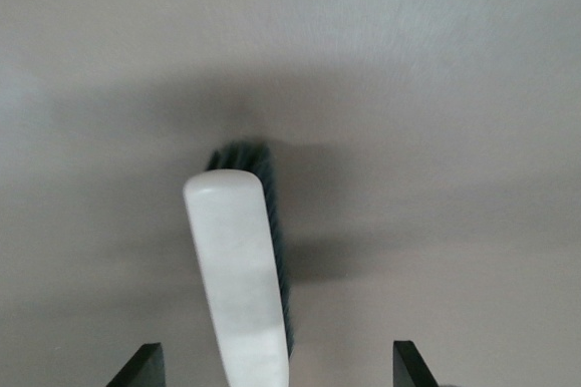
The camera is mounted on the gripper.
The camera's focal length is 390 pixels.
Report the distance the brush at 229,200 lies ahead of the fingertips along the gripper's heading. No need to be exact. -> around 0.03 meters
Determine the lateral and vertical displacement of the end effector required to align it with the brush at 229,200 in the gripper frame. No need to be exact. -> left: 0.03 meters, up: 0.06 meters
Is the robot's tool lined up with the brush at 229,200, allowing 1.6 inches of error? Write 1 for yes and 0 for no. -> 0
